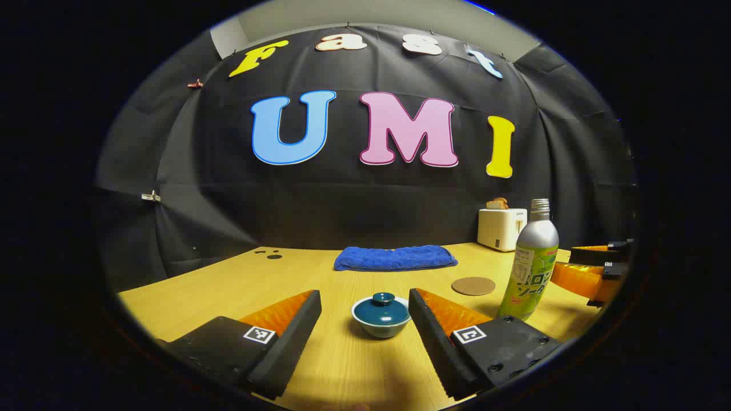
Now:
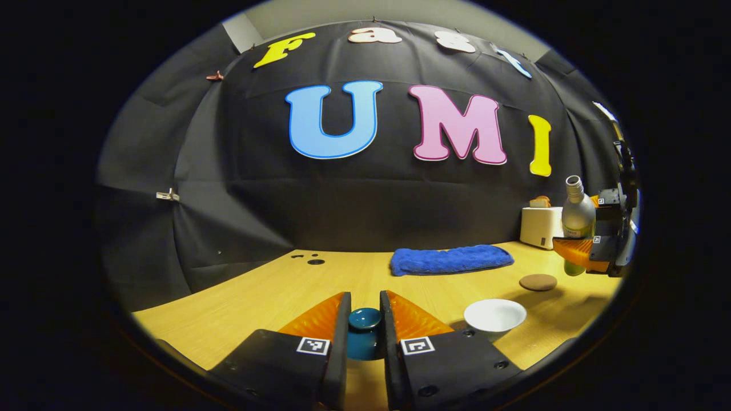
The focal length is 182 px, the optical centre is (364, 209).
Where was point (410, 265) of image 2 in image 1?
[349, 261]
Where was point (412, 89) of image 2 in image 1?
[363, 96]
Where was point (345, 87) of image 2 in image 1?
[302, 97]
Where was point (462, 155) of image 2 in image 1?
[409, 159]
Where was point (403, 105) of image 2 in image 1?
[355, 112]
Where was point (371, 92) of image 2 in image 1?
[324, 102]
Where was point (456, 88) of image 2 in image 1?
[410, 92]
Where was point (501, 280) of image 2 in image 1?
[435, 280]
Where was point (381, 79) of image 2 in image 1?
[336, 88]
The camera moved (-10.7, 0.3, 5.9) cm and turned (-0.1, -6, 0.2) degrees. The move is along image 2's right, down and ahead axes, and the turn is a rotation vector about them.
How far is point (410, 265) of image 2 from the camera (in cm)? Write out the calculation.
Same point in image 1: (349, 261)
Lens distortion: too large to triangulate
Estimated depth ≈ 44.0 cm
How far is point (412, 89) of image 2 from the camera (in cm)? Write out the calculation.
Same point in image 1: (363, 96)
Lens distortion: too large to triangulate
Estimated depth ≈ 48.7 cm
